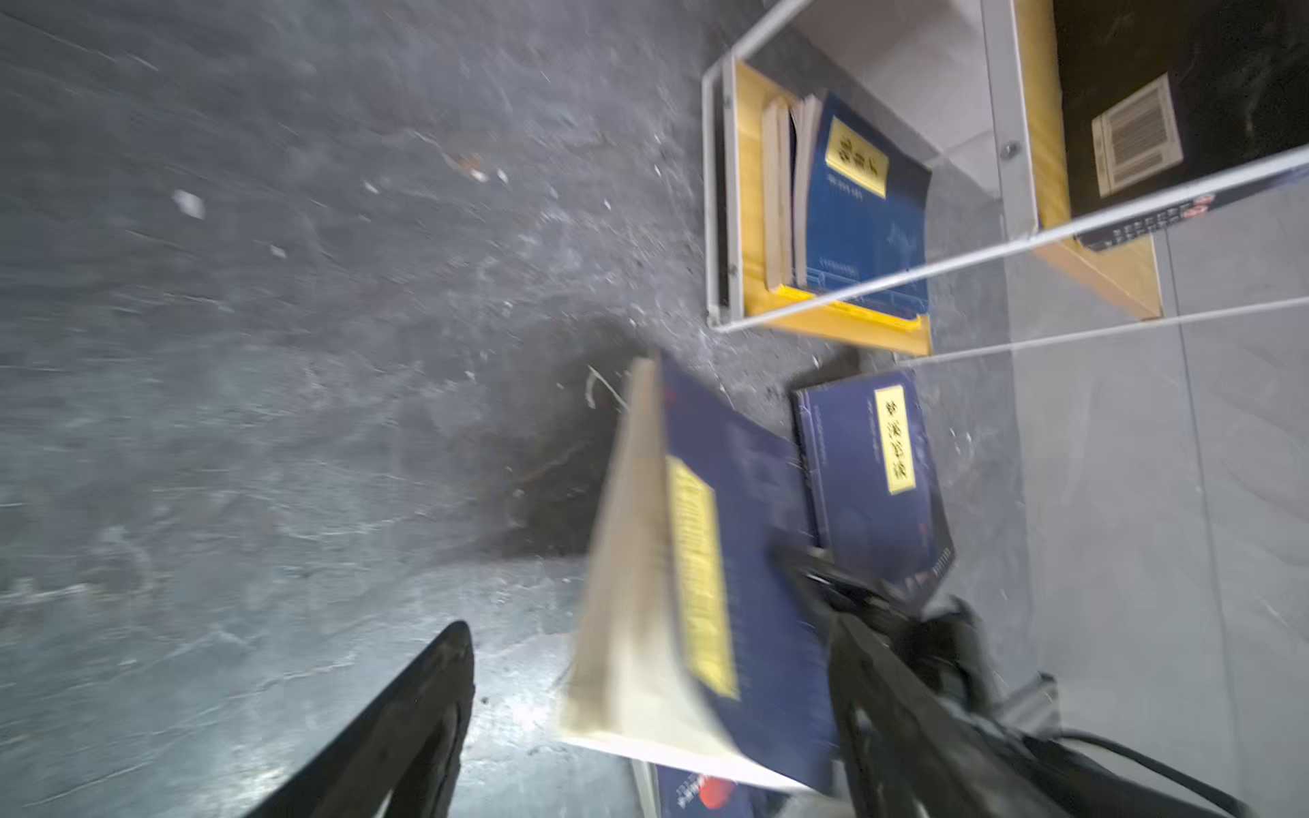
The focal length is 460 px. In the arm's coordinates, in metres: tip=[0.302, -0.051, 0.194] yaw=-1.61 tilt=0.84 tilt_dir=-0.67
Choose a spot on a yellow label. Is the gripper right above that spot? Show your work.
Yellow label: pixel (697, 555)
Where the gripper would land: (460, 548)
Error right in the image: about 0.082 m
Error up in the image: about 0.001 m
Image right, in the arm's axes = (cos(yaw), sin(yaw)) = (cos(-1.61), sin(-1.61)) = (-0.039, -0.999)
Image up, in the arm's axes = (-sin(yaw), cos(yaw)) = (0.999, -0.039)
Move = error right * image right + error up * image up = 0.082 * (-0.039, -0.999) + 0.001 * (0.999, -0.039) = (-0.002, -0.082) m
Target = tip + move = (0.302, -0.051) + (-0.002, -0.082) = (0.300, -0.133) m
Distance to move = sqrt((-0.002)^2 + (-0.082)^2) = 0.082 m
Lined up (within 0.02 m)? 0.082 >= 0.02, so no
